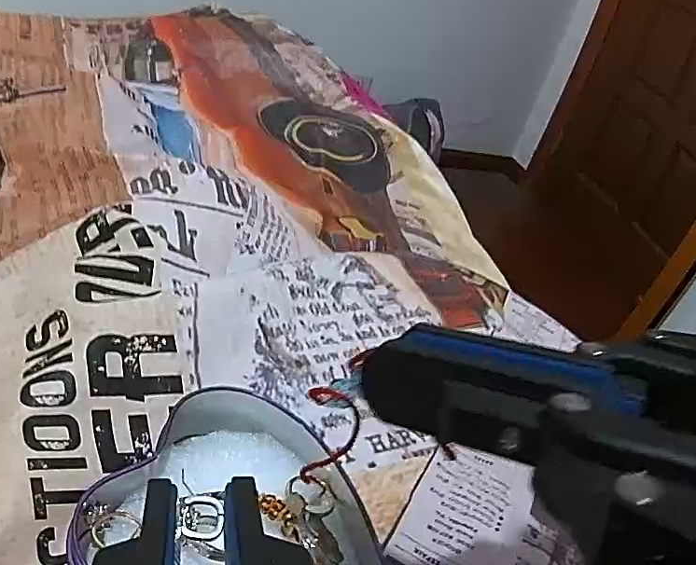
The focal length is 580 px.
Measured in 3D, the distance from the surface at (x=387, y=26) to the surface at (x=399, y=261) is 143.0 centimetres.
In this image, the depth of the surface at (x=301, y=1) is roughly 140.2 centimetres.
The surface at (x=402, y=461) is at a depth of 24.5 centimetres.
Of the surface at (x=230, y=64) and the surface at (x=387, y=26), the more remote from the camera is the surface at (x=387, y=26).
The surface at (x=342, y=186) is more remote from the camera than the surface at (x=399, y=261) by 23.6 centimetres.
